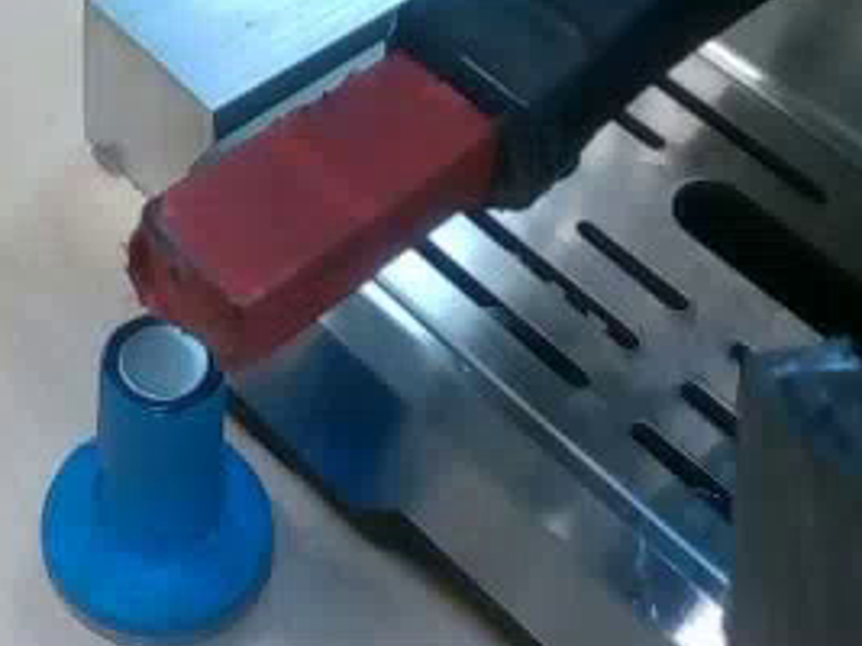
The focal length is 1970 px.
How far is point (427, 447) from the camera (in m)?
0.399
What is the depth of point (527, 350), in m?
0.404
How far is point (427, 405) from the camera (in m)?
0.399
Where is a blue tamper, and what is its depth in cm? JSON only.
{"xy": [156, 511], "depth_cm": 40.3}
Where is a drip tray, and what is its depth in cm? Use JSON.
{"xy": [521, 392], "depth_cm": 39.7}
